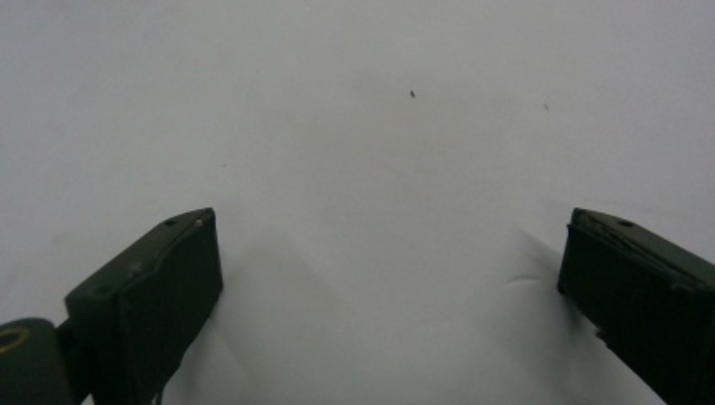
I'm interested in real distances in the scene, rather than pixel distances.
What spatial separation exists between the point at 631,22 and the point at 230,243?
0.169m

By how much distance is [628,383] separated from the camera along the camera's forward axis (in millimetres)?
87

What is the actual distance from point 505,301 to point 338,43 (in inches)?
4.20

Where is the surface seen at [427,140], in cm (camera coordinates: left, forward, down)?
(-2.3, 11.8, -2.0)

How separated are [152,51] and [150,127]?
0.037 metres

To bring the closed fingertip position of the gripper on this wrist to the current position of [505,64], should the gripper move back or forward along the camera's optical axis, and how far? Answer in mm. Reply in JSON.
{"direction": "forward", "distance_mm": 21}

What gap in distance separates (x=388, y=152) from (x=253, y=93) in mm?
52

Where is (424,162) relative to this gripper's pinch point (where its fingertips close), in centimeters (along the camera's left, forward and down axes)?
(-1.2, 0.2, -1.9)

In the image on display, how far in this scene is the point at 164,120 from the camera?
4.84 inches

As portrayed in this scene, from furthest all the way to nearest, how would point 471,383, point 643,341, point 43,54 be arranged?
point 43,54 > point 471,383 > point 643,341

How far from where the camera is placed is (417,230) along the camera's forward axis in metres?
0.105

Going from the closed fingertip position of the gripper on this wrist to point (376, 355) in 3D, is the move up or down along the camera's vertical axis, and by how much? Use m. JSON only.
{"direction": "down", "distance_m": 0.031}

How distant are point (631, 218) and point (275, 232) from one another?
0.103 meters

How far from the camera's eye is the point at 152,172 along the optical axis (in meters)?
0.114

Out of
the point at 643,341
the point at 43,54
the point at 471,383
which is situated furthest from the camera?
the point at 43,54

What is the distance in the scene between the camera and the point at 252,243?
10.3cm

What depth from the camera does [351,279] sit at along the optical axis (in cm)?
9.9

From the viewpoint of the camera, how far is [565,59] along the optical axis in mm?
134

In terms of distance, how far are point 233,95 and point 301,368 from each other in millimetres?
92

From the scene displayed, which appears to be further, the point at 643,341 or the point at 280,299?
the point at 280,299

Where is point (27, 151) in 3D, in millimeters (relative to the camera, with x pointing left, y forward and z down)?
(107, 118, -17)

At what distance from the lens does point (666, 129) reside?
12.0 centimetres

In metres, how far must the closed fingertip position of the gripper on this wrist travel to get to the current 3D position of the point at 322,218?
0.020

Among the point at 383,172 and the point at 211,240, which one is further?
the point at 383,172

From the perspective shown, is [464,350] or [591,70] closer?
[464,350]

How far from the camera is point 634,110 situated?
0.123 m

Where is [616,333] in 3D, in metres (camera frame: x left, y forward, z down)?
(-0.050, 0.070, 0.025)
